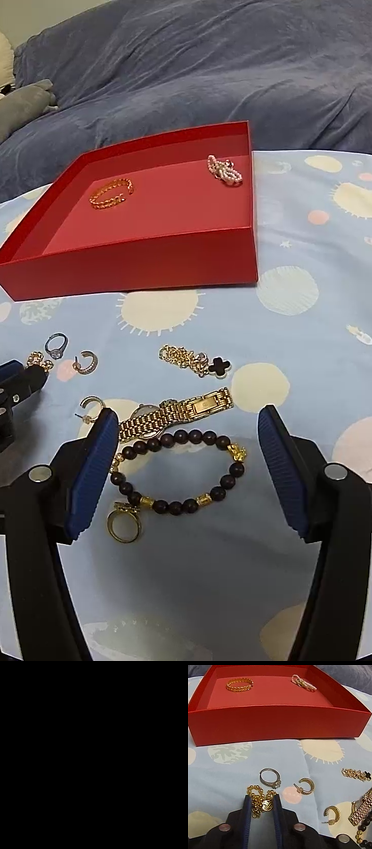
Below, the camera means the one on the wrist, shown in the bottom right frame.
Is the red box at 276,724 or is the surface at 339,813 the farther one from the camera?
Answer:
The red box at 276,724.
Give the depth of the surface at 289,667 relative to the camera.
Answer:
31.5 cm.
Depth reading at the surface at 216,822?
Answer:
10.4 cm.
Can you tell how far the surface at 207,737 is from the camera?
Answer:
14.5 cm.
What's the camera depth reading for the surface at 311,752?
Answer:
17.5 cm.
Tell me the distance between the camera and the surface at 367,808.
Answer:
13.2 cm.
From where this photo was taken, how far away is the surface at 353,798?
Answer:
14.3 cm.
